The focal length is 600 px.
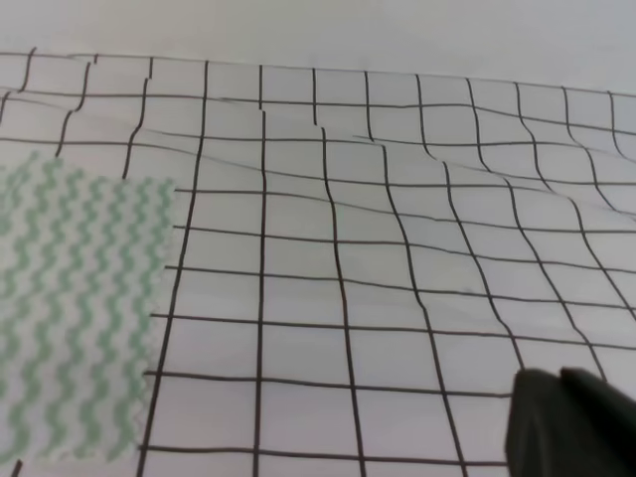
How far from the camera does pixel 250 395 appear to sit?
12.62 inches

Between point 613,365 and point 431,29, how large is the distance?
0.341 m

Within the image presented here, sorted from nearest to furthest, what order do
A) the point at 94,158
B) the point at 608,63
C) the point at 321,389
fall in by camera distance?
the point at 321,389, the point at 94,158, the point at 608,63

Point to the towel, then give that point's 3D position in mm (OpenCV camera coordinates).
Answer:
(71, 309), at (-132, 30, 341)

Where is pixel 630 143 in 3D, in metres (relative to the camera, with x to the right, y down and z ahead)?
(0.311, -0.109, 0.587)

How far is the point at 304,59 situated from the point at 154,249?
27.7cm

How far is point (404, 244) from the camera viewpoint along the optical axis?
439mm

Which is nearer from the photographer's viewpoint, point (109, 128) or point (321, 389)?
point (321, 389)

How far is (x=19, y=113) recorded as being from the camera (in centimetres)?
46.5

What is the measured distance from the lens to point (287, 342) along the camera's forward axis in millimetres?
350

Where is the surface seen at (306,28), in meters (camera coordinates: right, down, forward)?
(-0.001, -0.207, 0.552)

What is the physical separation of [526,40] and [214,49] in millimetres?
294

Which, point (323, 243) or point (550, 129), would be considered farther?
point (550, 129)

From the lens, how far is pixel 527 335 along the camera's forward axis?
0.389m

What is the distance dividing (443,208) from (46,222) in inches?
11.42

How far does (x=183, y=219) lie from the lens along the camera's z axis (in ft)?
1.359

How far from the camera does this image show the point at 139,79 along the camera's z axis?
21.11 inches

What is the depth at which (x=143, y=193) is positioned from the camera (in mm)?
426
